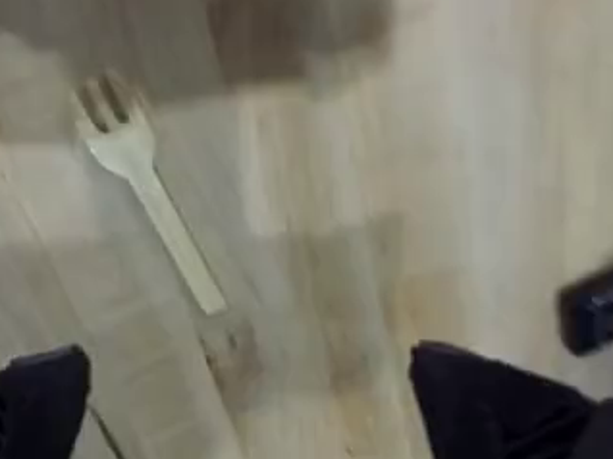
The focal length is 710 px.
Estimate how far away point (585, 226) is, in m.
0.355
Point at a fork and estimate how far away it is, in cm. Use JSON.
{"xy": [110, 118], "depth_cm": 27.2}
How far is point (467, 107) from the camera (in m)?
0.308
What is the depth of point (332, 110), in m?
0.293
